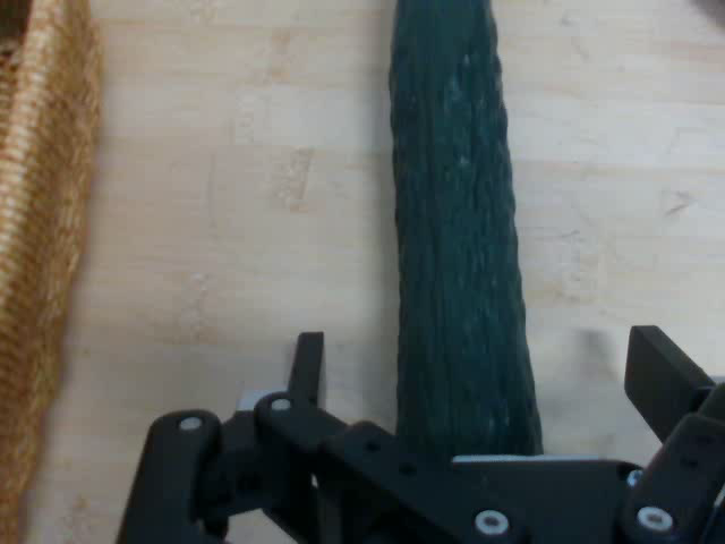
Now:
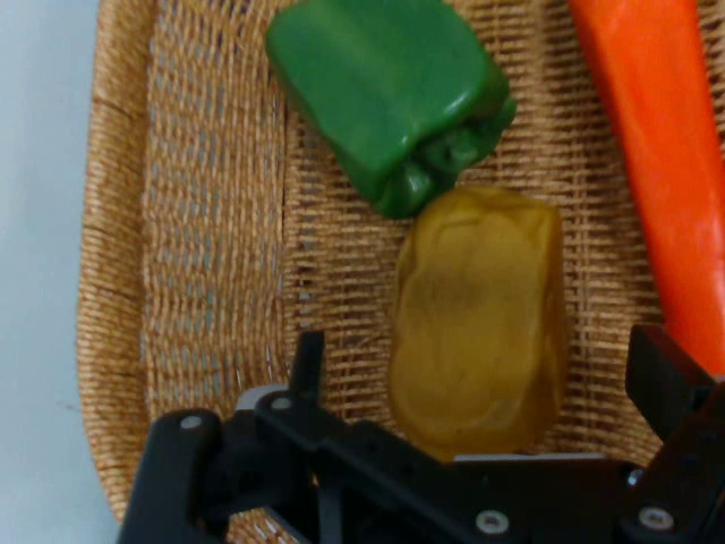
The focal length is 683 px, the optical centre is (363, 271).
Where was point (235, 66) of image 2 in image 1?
out of view
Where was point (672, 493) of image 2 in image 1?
on the gripper
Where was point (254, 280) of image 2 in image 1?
out of view
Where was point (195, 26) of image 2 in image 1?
out of view
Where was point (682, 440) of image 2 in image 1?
on the gripper
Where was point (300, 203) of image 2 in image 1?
out of view
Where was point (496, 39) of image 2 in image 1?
out of view
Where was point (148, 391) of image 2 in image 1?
out of view
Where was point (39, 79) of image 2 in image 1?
out of view
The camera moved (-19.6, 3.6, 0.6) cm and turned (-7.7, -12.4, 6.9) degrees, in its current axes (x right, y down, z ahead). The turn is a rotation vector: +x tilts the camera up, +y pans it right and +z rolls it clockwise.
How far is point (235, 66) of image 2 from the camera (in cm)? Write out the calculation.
Same point in image 1: out of view, so can't triangulate
Depth ≈ 29.2 cm
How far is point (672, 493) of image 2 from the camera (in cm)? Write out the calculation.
Same point in image 1: it moves with the camera, so can't triangulate
Depth ≈ 9.9 cm
